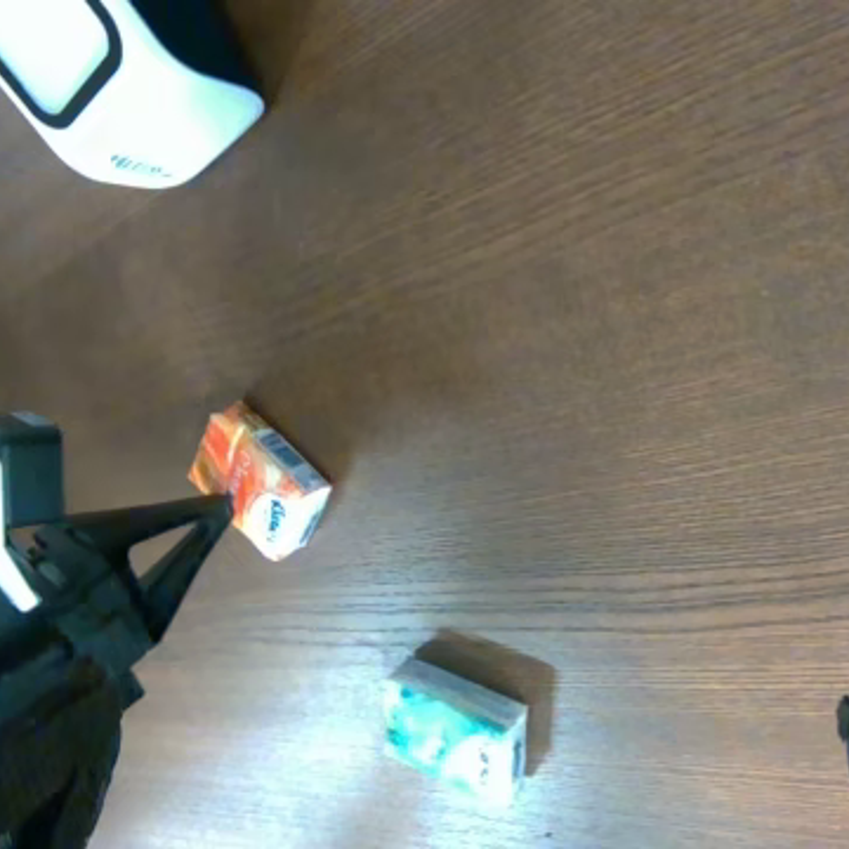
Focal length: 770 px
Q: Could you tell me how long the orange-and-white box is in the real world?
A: about 81 mm
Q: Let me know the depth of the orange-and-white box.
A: about 405 mm
